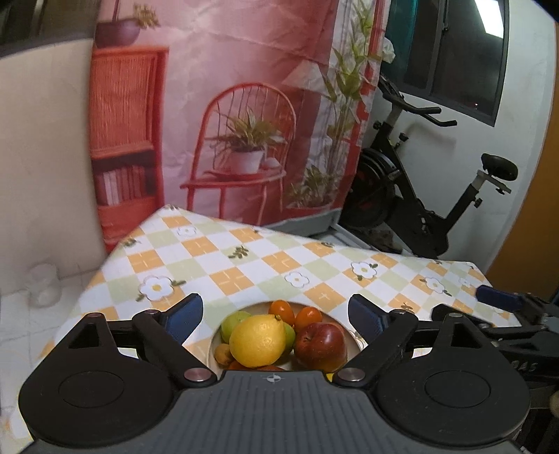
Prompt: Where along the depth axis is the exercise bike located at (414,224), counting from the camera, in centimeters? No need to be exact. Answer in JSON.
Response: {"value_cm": 124}

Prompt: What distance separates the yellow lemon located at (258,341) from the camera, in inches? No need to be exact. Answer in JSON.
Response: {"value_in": 9}

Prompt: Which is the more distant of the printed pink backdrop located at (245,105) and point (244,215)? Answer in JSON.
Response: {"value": "point (244,215)"}

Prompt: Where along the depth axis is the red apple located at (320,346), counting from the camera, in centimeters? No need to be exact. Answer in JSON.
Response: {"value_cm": 25}

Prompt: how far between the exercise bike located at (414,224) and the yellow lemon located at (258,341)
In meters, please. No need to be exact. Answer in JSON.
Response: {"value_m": 1.26}

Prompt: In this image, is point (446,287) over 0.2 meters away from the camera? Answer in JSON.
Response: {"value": true}

